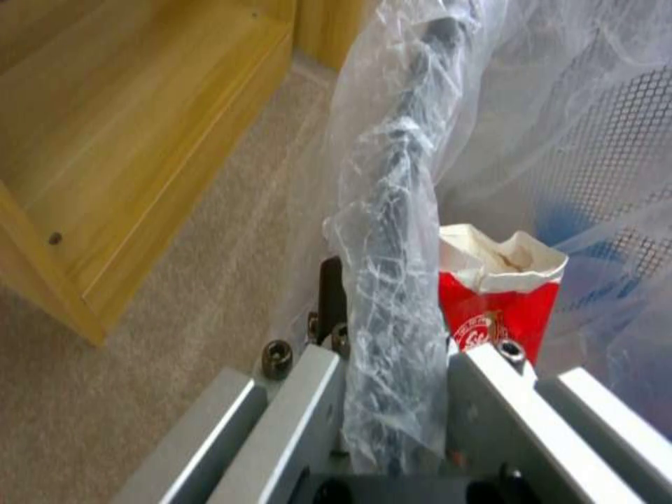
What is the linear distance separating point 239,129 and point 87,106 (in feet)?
0.785

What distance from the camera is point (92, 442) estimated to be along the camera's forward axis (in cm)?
42.8

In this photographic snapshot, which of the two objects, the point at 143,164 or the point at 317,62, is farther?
the point at 317,62

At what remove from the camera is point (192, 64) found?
0.607 metres

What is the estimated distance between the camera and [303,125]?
2.426ft

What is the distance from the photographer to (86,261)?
42.3 centimetres

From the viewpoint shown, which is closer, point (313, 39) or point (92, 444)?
point (92, 444)

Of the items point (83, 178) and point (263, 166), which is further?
point (263, 166)

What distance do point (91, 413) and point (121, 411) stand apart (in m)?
0.035

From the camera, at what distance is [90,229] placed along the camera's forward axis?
0.440m

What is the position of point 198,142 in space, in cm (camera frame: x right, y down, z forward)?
(-21.5, -13.1, 54.0)

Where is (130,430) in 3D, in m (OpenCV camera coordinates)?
(-0.265, 0.172, 0.443)

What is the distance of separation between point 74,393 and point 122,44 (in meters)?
0.435

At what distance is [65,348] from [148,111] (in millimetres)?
286

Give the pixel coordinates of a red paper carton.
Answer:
(501,309)

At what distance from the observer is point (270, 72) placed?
70.5 cm

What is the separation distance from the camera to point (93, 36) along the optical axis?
0.582 metres

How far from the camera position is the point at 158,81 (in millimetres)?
573
